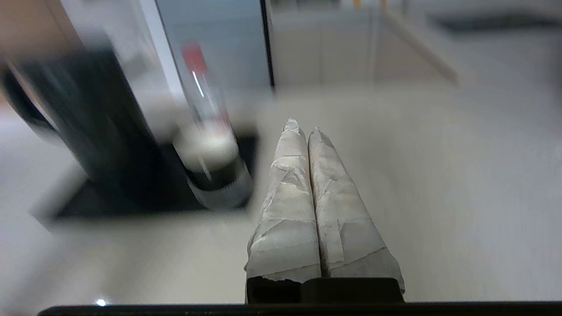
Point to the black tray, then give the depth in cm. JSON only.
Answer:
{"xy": [131, 204], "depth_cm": 50.7}

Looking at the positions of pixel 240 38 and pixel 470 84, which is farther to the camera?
pixel 240 38

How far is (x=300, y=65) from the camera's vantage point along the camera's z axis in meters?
1.86

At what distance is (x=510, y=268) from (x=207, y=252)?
0.41 metres

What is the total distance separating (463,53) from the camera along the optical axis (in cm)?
96.0

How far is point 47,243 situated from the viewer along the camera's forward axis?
449 mm

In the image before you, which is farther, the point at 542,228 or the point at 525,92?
the point at 525,92

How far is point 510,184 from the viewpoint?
481 mm

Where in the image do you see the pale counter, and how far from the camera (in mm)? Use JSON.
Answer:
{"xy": [438, 175], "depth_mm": 513}

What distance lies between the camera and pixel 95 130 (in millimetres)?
451

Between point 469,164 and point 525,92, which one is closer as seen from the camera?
point 469,164

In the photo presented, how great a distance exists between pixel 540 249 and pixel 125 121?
0.65 metres

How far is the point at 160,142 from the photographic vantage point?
25.92 inches

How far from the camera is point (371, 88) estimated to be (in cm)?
76.2

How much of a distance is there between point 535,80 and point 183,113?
0.95m

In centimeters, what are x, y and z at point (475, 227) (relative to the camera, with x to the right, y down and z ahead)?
(28.6, 10.0, 42.4)

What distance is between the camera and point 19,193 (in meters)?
0.56

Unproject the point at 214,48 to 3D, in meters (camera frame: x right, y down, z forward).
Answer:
(-0.440, -0.713, 1.809)

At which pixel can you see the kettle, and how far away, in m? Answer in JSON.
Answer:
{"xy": [83, 118], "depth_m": 0.436}

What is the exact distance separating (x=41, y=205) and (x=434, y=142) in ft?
2.54
